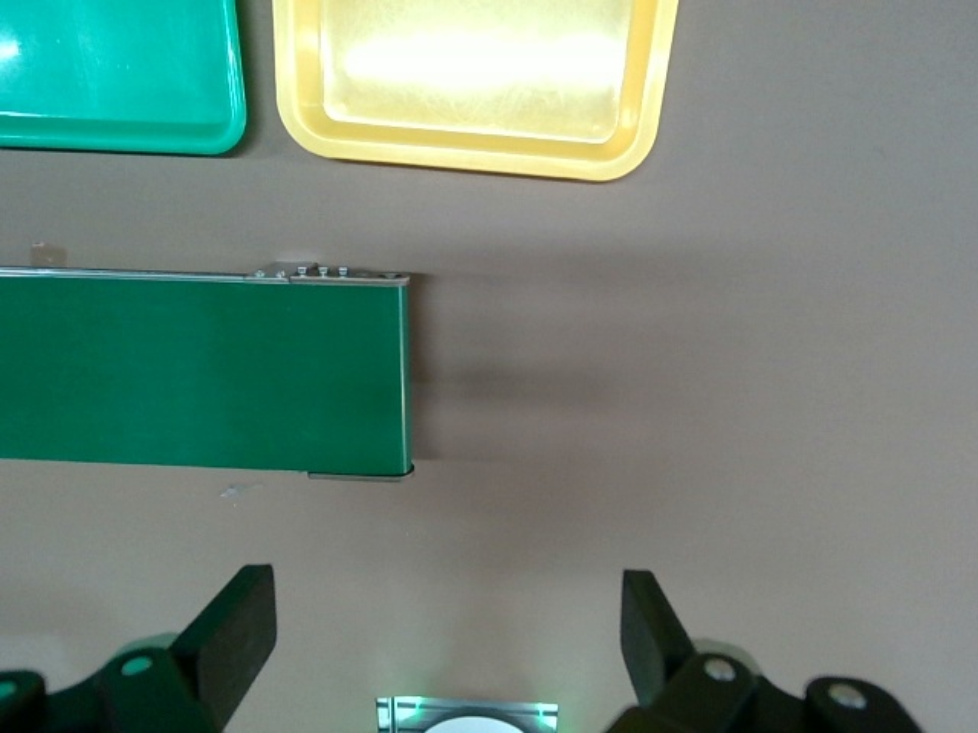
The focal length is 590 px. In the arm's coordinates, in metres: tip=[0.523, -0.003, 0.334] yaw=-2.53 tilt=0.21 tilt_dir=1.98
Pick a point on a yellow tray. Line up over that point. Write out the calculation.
Yellow tray: pixel (474, 92)
Going straight down, the gripper lands at: (492, 311)
Offset right in the picture ≈ -0.012 m
Offset up in the picture ≈ 0.165 m
Picture right, in the arm's axes = (cos(yaw), sin(yaw)) = (cos(-2.53), sin(-2.53)) = (-0.819, -0.574)
Picture up, in the arm's axes = (-sin(yaw), cos(yaw)) = (0.574, -0.819)
Move = offset right · picture right + offset up · picture up = -0.012 · (-0.819, -0.574) + 0.165 · (0.574, -0.819) = (0.105, -0.128) m
Goal = tip + move = (0.523, -0.003) + (0.105, -0.128) = (0.628, -0.131) m
Distance to move = √(0.105² + (-0.128)²) = 0.166 m
Lined up before the move (within 0.02 m)? 0.166 ≥ 0.02, so no
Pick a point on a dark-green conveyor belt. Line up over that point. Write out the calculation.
Dark-green conveyor belt: pixel (197, 367)
Going straight down, the gripper lands at: (492, 311)
Offset right in the picture ≈ -0.217 m
Offset up in the picture ≈ -0.026 m
Picture right, in the arm's axes = (cos(yaw), sin(yaw)) = (cos(-2.53), sin(-2.53)) = (-0.819, -0.574)
Picture up, in the arm's axes = (-sin(yaw), cos(yaw)) = (0.574, -0.819)
Move = offset right · picture right + offset up · picture up = -0.217 · (-0.819, -0.574) + (-0.026) · (0.574, -0.819) = (0.163, 0.146) m
Goal = tip + move = (0.523, -0.003) + (0.163, 0.146) = (0.686, 0.143) m
Distance to move = √(0.163² + 0.146²) = 0.219 m
Lined up before the move (within 0.02 m)? 0.219 ≥ 0.02, so no
